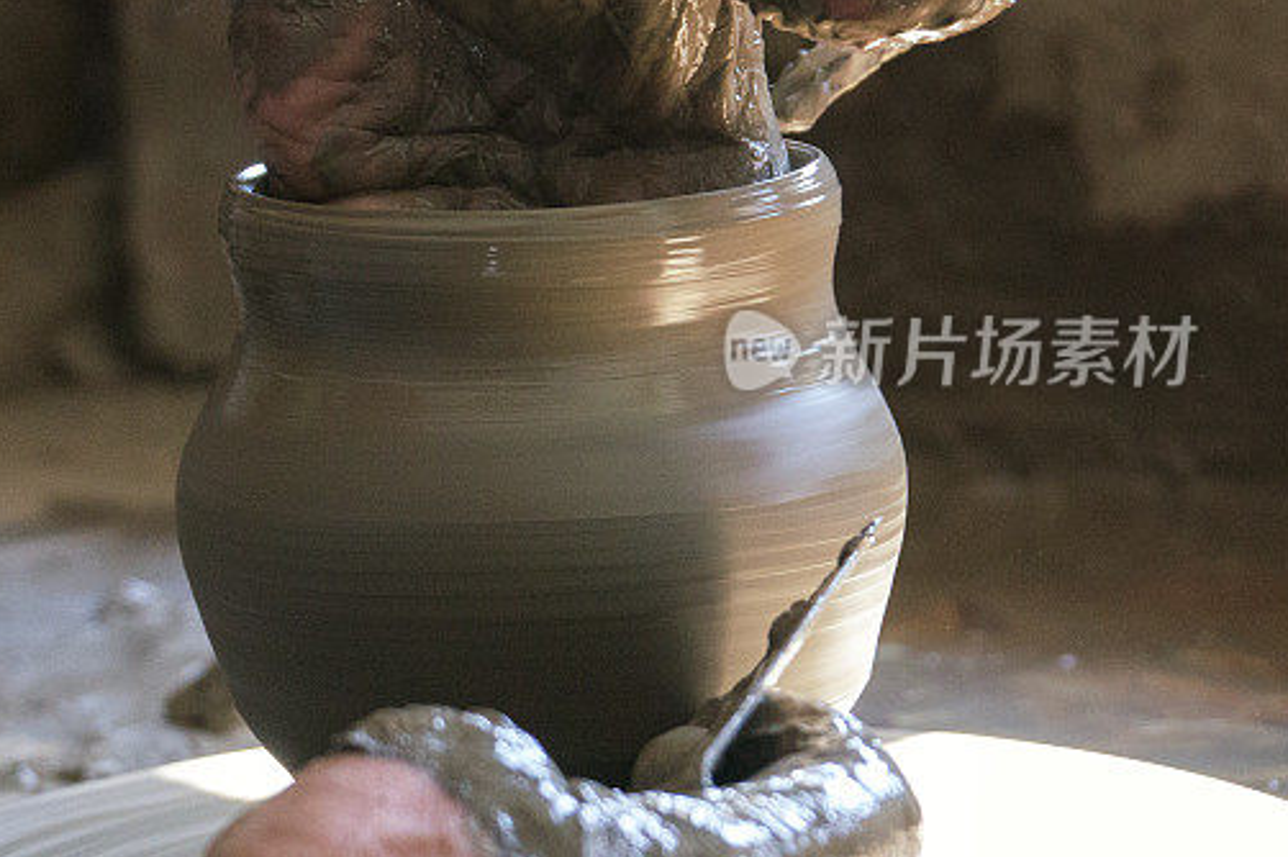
1. How far from the clay pot at (532, 465) is the pot rim at (552, 219)? Roughly is fine.
Approximately 48 millimeters
2. Depth to the clay pot at (532, 465), please. Roughly is fine.
Approximately 654 millimeters
3. distance from camera to the pot rim at (552, 219)? Roughly is fine.
Approximately 656 millimeters
4. I'm trying to figure out if pixel (576, 180) or pixel (383, 799) is closer to the camera. Which?
Pixel (383, 799)
5. What distance is pixel (452, 511) from the camera at? Roughly is fine.
Approximately 655 millimeters
6. Any idea how far pixel (576, 180) is from pixel (383, 799)? Roughly is fine.
Approximately 162 millimeters
7. In this photo, does pixel (540, 232) lie less than 400 millimeters from the point the shot was taken from?
Nope
8. Checking: how far is pixel (540, 232) from pixel (452, 511)? Roughly is fine.
Approximately 57 millimeters
